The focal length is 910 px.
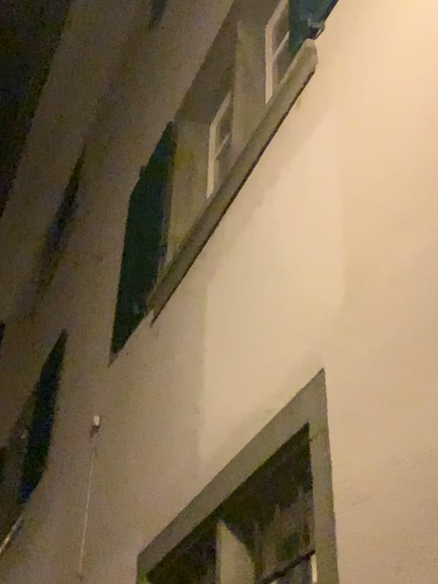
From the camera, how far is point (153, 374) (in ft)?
15.7

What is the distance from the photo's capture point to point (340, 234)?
3.03 m

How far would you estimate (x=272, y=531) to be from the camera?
3.11 meters

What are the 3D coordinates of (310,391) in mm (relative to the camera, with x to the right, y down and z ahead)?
(295, 321, 2950)

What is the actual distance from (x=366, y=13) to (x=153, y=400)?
7.33 ft

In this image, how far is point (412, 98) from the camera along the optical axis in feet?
9.12

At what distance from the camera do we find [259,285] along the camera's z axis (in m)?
3.63

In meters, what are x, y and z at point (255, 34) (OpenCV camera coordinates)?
(0.20, -1.41, 5.04)

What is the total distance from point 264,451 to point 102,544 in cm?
197

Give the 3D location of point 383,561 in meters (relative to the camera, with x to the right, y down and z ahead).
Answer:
(0.41, 0.67, 2.28)

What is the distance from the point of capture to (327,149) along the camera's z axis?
3323 millimetres

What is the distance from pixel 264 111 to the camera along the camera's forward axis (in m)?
4.14

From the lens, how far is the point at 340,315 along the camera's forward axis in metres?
2.88

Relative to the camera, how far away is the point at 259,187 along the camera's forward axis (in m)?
3.93
